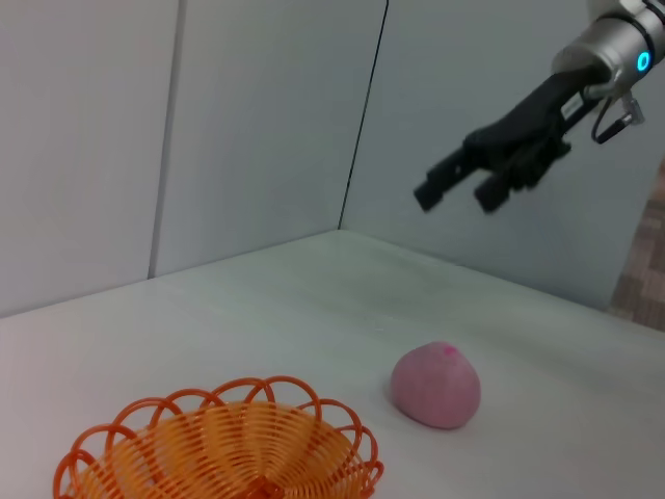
Query: The basket at x=209, y=438: more than 60 cm from the lens or not? True or false?
Result: False
Query: camera to point x=580, y=281 distance pls
(Unit: centimetres) Reply in plain English.
Result: Seen from the camera, point x=580, y=281 lies at a depth of 81.7 cm.
Query: Say the depth of point x=658, y=155. (Unit: centimetres) Reply in plain English.
Result: The range from the camera to point x=658, y=155 is 75.7 cm.
Query: Has point x=303, y=436 got more than 60 cm of space between it and the camera? True or false?
Result: False
